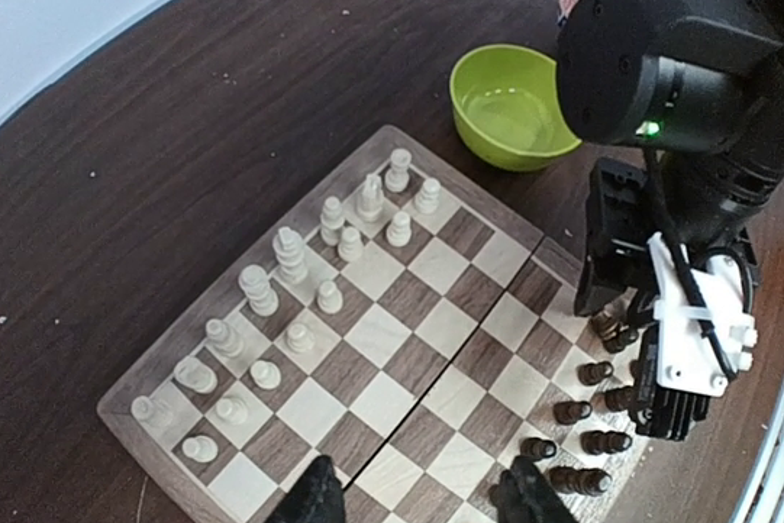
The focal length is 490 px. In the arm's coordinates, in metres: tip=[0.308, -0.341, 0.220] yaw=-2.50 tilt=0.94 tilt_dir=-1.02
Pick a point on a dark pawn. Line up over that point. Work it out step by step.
Dark pawn: at (567, 413)
Spot straight below the gripper: (379, 474)
Gap right in the picture: about 0.110 m
Gap up in the picture: about 0.034 m
Picture right, in the arm's axes = (cos(yaw), sin(yaw)) = (cos(-2.50), sin(-2.50)) = (-0.801, -0.598)
Picture up, in the arm's axes = (-sin(yaw), cos(yaw)) = (0.598, -0.801)
Move = gap right * picture right + gap up * picture up = 0.110 * (-0.801, -0.598) + 0.034 * (0.598, -0.801) = (-0.068, -0.093) m
Target = tip + move = (0.308, -0.341) + (-0.068, -0.093) = (0.240, -0.434) m
Length of the move = sqrt((-0.068)^2 + (-0.093)^2) = 0.115 m
Lined up already (within 0.02 m)? 0.115 >= 0.02, so no
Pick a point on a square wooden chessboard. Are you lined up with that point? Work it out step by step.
Square wooden chessboard: at (448, 357)
Spot straight below the gripper: (379, 474)
Gap right in the picture: about 0.040 m
Gap up in the picture: about 0.071 m
Picture right, in the arm's axes = (cos(yaw), sin(yaw)) = (cos(-2.50), sin(-2.50)) = (-0.801, -0.598)
Picture up, in the arm's axes = (-sin(yaw), cos(yaw)) = (0.598, -0.801)
Move = gap right * picture right + gap up * picture up = 0.040 * (-0.801, -0.598) + 0.071 * (0.598, -0.801) = (0.010, -0.081) m
Target = tip + move = (0.308, -0.341) + (0.010, -0.081) = (0.318, -0.422) m
Length of the move = sqrt(0.010^2 + (-0.081)^2) = 0.082 m
Lined up (within 0.02 m)? 0.082 >= 0.02, so no
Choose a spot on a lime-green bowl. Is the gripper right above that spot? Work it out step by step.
Lime-green bowl: at (512, 125)
Spot straight below the gripper: (379, 474)
Gap right in the picture: about 0.098 m
Gap up in the picture: about 0.265 m
Picture right, in the arm's axes = (cos(yaw), sin(yaw)) = (cos(-2.50), sin(-2.50)) = (-0.801, -0.598)
Picture up, in the arm's axes = (-sin(yaw), cos(yaw)) = (0.598, -0.801)
Move = gap right * picture right + gap up * picture up = 0.098 * (-0.801, -0.598) + 0.265 * (0.598, -0.801) = (0.080, -0.271) m
Target = tip + move = (0.308, -0.341) + (0.080, -0.271) = (0.388, -0.612) m
Length of the move = sqrt(0.080^2 + (-0.271)^2) = 0.283 m
Lined up (within 0.02 m)? 0.283 >= 0.02, so no
